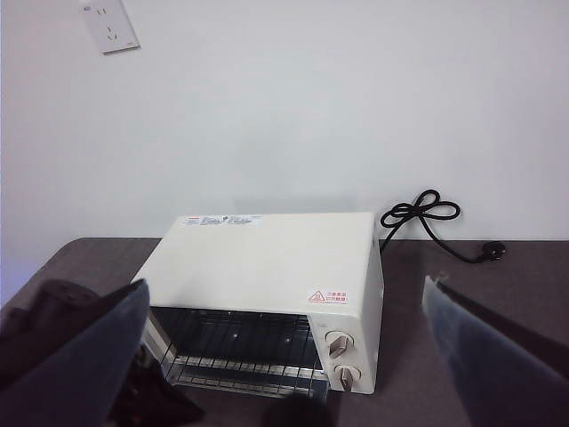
[request] Find the oven and give the pixel.
[reply] (x=267, y=258)
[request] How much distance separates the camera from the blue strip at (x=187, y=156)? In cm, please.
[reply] I can't answer that: there isn't a blue strip in the photo.
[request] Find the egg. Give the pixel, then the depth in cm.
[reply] I can't spot any egg.
[request] Give me the range from the camera to the spot at pixel (x=261, y=265). In cm, please.
[reply] 57.9 cm
